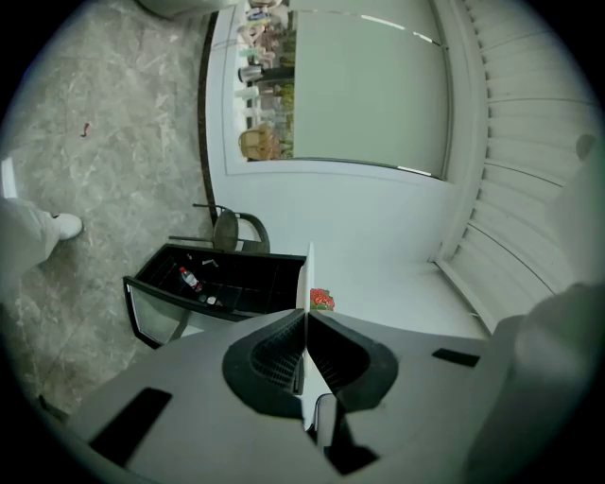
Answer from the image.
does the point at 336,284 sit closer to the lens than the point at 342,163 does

No

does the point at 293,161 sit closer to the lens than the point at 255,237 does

Yes

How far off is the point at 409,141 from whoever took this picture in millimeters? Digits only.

1083

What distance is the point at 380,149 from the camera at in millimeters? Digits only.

1162

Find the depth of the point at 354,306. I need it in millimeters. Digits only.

1196

